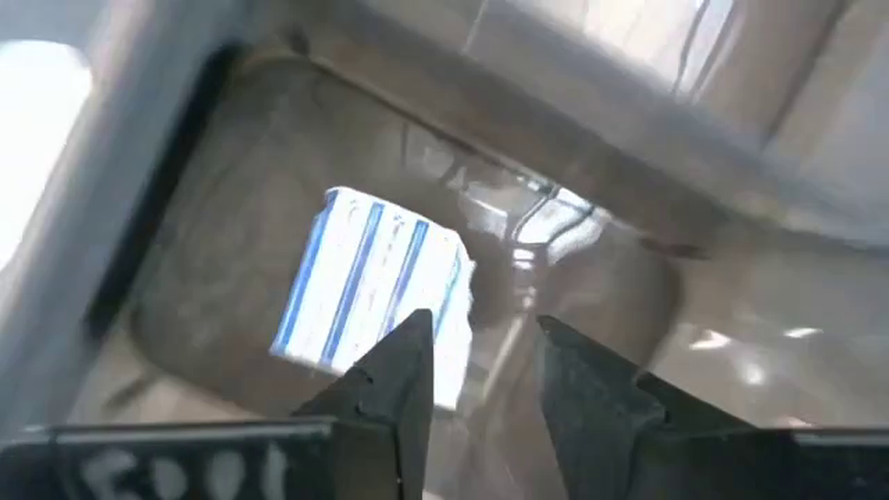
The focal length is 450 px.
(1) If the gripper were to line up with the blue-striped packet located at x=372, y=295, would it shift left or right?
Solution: left
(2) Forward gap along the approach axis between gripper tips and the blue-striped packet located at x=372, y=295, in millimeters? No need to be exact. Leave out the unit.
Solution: 38
